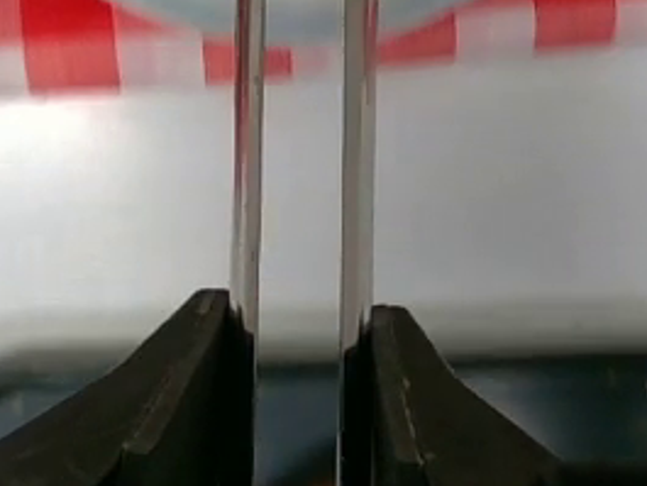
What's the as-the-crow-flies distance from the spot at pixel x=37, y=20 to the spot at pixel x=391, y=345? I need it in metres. 0.226 m
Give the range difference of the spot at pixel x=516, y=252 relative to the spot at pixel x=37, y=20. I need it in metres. 0.054 m
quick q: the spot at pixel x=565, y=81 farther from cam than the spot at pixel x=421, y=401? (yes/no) Yes
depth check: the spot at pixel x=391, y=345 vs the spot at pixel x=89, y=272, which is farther The spot at pixel x=89, y=272
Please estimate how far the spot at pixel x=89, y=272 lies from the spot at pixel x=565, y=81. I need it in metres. 0.184 m
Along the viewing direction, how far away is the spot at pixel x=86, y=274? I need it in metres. 0.339 m
